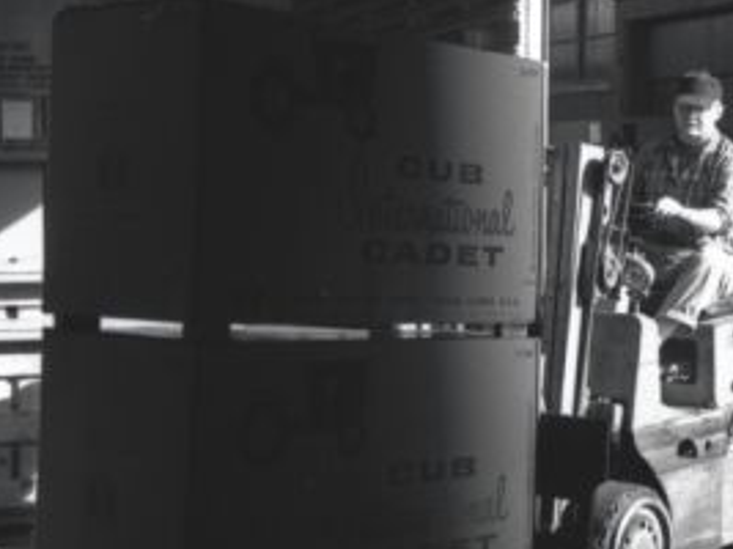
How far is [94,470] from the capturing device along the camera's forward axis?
3943mm

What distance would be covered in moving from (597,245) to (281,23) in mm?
2226

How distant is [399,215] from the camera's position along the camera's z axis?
13.1 feet

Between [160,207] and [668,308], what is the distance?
11.2 feet

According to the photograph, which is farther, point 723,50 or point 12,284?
point 723,50

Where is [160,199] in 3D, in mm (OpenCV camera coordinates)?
(-502, -184, 3723)

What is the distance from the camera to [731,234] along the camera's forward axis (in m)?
6.79

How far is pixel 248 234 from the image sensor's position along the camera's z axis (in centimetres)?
368

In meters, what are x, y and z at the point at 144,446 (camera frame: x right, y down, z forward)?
(-0.55, 0.42, 3.79)

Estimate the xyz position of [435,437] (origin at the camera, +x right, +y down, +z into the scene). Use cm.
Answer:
(19, 44, 414)

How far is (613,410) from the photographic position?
5.73 metres

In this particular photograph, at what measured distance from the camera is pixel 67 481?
4.06 meters

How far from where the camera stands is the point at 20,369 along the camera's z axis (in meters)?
6.88

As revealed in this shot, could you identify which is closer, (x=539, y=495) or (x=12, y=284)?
(x=539, y=495)

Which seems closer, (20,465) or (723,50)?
(20,465)

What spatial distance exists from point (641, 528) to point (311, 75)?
2.62 m

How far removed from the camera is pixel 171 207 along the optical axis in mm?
3687

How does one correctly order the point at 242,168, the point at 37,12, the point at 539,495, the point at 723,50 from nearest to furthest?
the point at 242,168
the point at 539,495
the point at 37,12
the point at 723,50

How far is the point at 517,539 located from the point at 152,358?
129 cm

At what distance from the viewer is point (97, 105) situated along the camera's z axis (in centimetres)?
392

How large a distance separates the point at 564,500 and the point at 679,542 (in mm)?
569

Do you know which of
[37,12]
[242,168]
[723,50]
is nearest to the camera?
[242,168]

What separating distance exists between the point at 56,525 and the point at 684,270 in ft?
11.3
